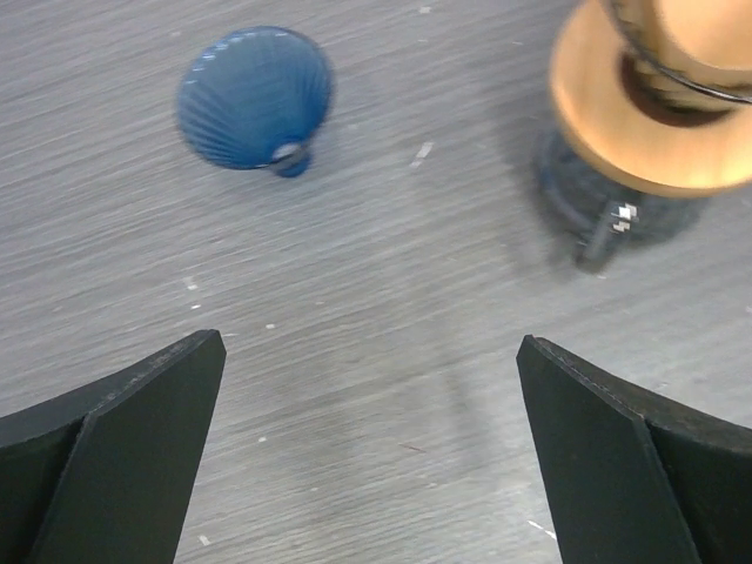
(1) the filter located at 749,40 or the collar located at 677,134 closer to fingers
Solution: The filter.
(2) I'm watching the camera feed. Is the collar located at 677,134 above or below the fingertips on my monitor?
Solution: Above.
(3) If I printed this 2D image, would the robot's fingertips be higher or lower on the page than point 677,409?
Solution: Higher.
